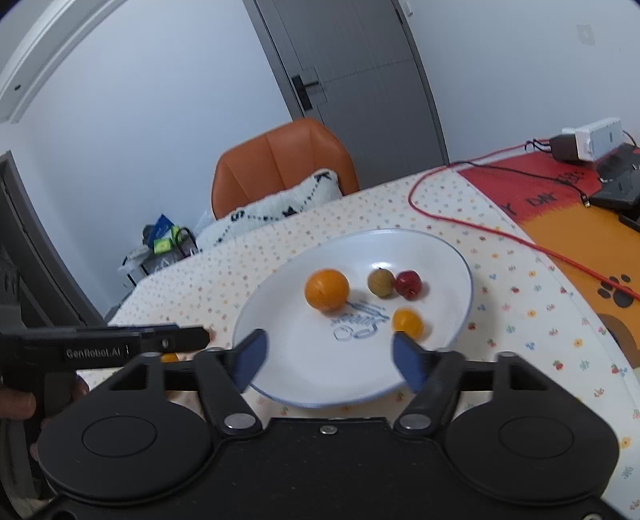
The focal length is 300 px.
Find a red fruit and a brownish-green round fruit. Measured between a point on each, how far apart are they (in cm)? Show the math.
Red fruit: pixel (407, 284), depth: about 25.4 cm
Brownish-green round fruit: pixel (381, 280), depth: about 27.0 cm
Difference in the image plane: about 2.1 cm
Depth difference = 27.0 - 25.4 = 1.6 cm
Total distance = sqrt(difference in the image plane^2 + depth difference^2) = sqrt(2.1^2 + 1.6^2) = 2.6 cm
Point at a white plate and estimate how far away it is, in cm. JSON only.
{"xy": [323, 360], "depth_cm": 24.3}
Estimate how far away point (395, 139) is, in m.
1.796
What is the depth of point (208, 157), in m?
1.818
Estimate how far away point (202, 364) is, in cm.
8.0
